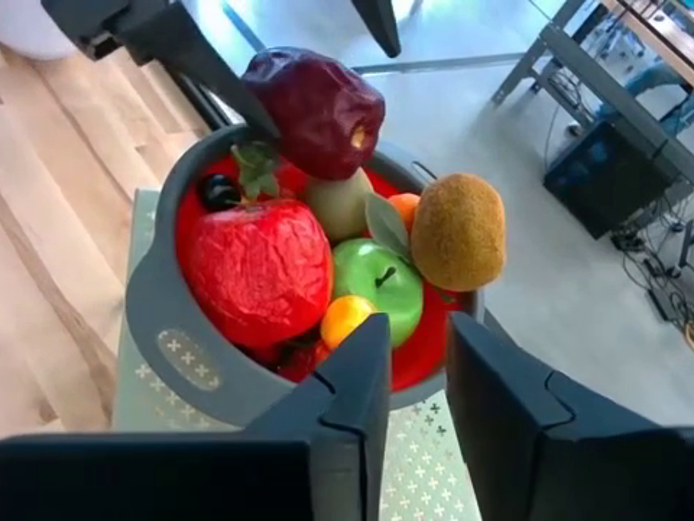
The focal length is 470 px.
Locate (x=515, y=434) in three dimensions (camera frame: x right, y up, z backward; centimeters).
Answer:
(2.4, -2.5, -6.5)

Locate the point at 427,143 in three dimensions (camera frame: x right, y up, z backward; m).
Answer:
(0.405, 0.582, -2.338)

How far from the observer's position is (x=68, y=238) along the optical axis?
44.5 cm

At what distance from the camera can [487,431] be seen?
0.250ft

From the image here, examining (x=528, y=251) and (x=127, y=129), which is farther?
(x=528, y=251)

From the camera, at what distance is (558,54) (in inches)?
98.82

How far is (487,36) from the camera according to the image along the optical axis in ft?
11.329

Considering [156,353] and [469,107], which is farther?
[469,107]

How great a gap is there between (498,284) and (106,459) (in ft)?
6.696

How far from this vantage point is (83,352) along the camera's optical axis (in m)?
0.396

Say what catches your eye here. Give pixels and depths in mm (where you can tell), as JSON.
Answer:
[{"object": "green apple", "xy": [382, 282], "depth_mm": 286}, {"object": "maroon fruit", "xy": [315, 107], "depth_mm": 244}, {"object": "small orange fruit", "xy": [344, 319]}, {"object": "red apple", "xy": [258, 268], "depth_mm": 223}, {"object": "brown kiwi", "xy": [460, 233], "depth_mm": 268}]

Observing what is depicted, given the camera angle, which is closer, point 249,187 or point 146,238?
point 249,187

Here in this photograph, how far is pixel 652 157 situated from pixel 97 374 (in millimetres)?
2541

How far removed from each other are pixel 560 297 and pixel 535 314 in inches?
8.59

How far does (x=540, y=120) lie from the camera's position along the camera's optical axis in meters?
2.990

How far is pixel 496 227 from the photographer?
0.273 metres

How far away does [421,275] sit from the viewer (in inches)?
11.94

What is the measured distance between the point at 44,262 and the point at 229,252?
0.289 meters
